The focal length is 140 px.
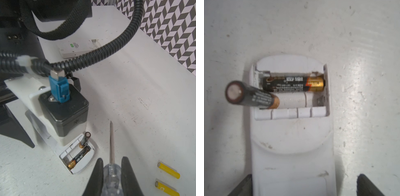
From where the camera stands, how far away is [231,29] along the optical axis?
0.353ft

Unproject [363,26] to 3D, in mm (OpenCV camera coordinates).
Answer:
(52, -57, 118)

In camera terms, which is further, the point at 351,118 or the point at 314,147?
the point at 351,118

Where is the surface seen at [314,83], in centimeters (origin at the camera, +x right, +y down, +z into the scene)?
(0.9, -0.9, 9.6)

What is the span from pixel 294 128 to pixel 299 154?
0.052 feet

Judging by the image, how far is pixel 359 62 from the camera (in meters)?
0.115

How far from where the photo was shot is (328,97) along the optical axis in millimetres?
94

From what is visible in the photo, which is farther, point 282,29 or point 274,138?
point 282,29

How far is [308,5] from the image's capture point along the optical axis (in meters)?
0.115

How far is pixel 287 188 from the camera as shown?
83 millimetres

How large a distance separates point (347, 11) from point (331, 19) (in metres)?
0.016

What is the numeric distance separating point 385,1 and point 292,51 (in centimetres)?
9.2

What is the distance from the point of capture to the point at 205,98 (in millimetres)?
102

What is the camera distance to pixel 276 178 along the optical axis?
8.3 cm

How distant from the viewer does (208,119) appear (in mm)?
101

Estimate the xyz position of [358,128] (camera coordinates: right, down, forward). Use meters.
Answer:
(0.046, 0.023, 0.111)

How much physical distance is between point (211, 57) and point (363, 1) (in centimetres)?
13.1

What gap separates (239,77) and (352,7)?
4.23 inches

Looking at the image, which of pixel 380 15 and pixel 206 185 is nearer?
pixel 206 185

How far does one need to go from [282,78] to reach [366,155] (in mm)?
87

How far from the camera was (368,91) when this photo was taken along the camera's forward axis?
0.375 ft
